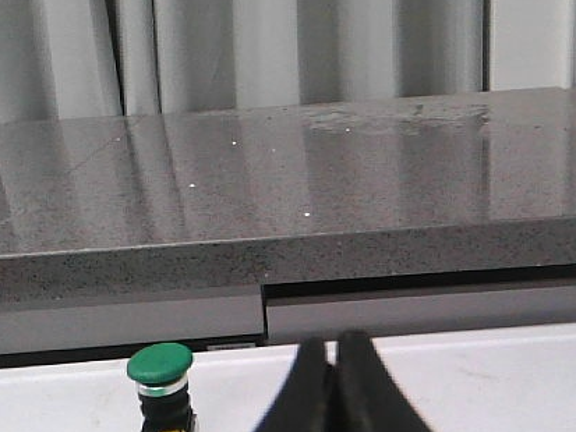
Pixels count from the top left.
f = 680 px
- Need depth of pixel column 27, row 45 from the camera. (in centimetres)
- Maybe 112.8cm.
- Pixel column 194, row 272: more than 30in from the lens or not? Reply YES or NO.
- NO.
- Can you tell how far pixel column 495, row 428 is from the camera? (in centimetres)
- The depth is 44.2cm.
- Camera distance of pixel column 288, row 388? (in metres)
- It's 0.094m away.
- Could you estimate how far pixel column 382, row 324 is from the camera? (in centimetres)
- Depth: 56.7cm.
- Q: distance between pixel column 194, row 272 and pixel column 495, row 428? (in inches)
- About 9.7in, straight-line.
